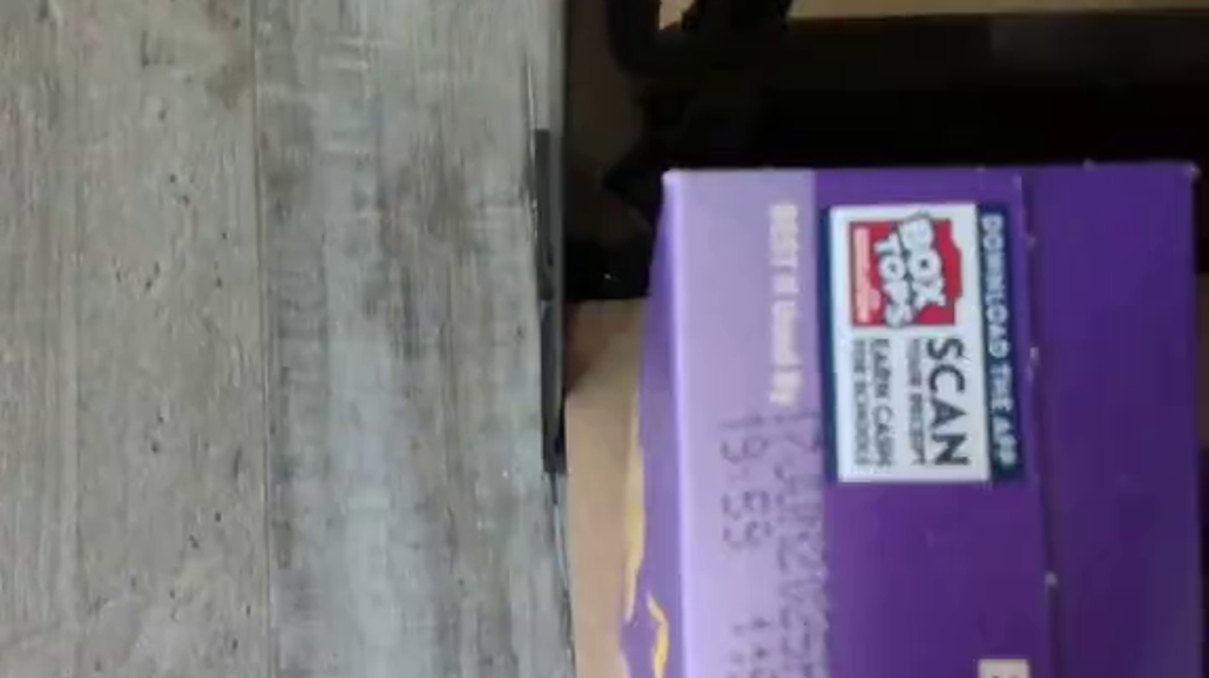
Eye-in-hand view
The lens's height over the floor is 15.1 inches.
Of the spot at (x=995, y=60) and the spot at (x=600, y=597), the spot at (x=995, y=60) is higher.
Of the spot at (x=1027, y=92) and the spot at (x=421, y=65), the spot at (x=1027, y=92) is higher.
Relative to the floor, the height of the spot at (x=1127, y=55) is 5.6 inches.
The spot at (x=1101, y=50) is 5.6 inches above the floor.
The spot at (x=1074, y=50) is 5.6 inches above the floor.
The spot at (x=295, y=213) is 0.0 inches above the floor.
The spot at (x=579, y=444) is 2.9 inches above the floor.
